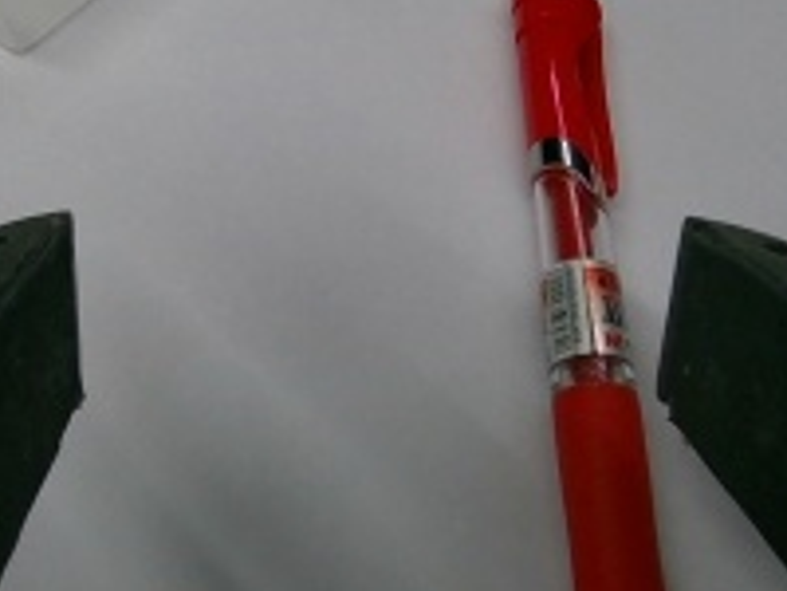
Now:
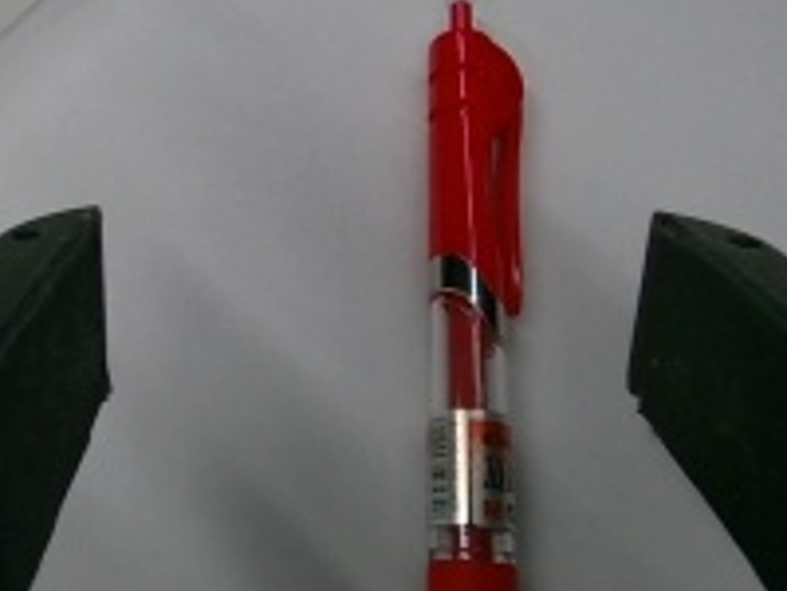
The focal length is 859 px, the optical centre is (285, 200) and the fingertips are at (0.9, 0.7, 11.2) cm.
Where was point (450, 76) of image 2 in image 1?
[533, 0]
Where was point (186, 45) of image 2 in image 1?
out of view
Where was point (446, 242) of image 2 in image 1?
[543, 130]
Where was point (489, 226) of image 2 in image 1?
[583, 118]
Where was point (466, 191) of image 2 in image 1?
[557, 88]
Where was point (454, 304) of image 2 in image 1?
[555, 177]
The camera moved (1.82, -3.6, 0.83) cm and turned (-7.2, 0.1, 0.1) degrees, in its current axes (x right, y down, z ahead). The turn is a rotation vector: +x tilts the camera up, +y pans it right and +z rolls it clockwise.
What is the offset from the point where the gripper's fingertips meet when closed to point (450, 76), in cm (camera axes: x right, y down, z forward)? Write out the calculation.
Match in image 1: (533, 0)
Lens distortion: small
With the camera's turn undone = (533, 0) rotated by (7.2, -0.1, -0.1) degrees = (540, -118)
Parallax in y = -118 − 76 = -194 px
Pixels from centre = -118 − 200 = -318 px
Depth = (focal length × move down − pixels from centre × move ahead) / parallax = (859 × (-3.6) − (-318) × 0.83) / (-194) = (-3092.4 − (-263.94)) / (-194) = -2828.46 / (-194) = 14.6 cm
Right of the camera = (x − centre x) × depth / focal length = (450 − 285) × 14.6 / 859 = 2.8 cm
Down from the camera = (y − centre y) × depth / focal length = (76 − 200) × 14.6 / 859 = -2.1 cm
From the fingertips = (right, down, depth) − fingertips = (2.8, -2.1, 14.6) − (0.9, 0.7, 11.2) = (1.9, -2.8, 3.4) cm
Between the fingers? no
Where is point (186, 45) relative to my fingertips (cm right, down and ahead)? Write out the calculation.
Match in image 1: out of view, so can't triangulate
Depth by eye ≈ 16.1 cm
Right of the camera = (x − centre x) × depth / focal length = (186 − 285) × 16.1 / 859 = -1.9 cm
Down from the camera = (y − centre y) × depth / focal length = (45 − 200) × 16.1 / 859 = -2.9 cm
From the fingertips = (right, down, depth) − fingertips = (-1.9, -2.9, 16.1) − (0.9, 0.7, 11.2) = (-2.8, -3.6, 4.9) cm
Between the fingers? no
